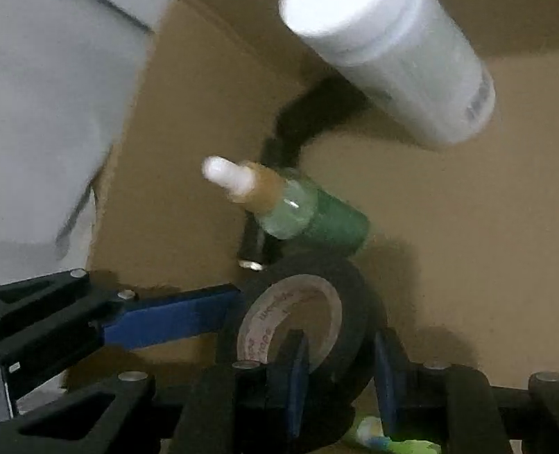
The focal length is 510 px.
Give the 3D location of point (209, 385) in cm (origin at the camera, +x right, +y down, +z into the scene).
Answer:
(-1.3, 2.8, 8.8)

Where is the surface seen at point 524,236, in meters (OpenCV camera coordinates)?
(0.100, 0.004, 0.195)

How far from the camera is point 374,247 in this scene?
9.56 inches

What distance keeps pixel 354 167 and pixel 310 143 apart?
3.6cm

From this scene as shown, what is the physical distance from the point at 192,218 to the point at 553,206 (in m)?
0.169

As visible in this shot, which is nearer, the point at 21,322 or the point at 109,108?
the point at 21,322

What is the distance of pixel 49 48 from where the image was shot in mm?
1056

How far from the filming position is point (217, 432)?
72 mm

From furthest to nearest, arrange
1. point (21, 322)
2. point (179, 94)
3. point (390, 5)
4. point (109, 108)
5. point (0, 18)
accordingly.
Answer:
point (109, 108)
point (0, 18)
point (179, 94)
point (21, 322)
point (390, 5)

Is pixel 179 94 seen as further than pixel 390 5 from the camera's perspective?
Yes

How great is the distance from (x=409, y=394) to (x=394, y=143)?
0.182 metres

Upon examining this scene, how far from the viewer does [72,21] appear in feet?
3.540

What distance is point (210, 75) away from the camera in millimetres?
257

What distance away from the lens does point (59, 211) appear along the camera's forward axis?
3.767 ft

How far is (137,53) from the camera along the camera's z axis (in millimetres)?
1218

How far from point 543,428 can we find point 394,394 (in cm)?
2.9

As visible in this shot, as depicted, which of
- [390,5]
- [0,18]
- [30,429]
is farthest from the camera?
[0,18]

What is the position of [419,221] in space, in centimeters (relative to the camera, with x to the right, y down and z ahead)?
(6.4, -0.2, 23.0)

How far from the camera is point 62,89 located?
110.0 cm

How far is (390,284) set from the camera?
9.13 inches

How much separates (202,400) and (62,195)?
118.1cm

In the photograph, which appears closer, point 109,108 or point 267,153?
point 267,153

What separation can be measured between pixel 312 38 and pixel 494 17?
0.093 metres
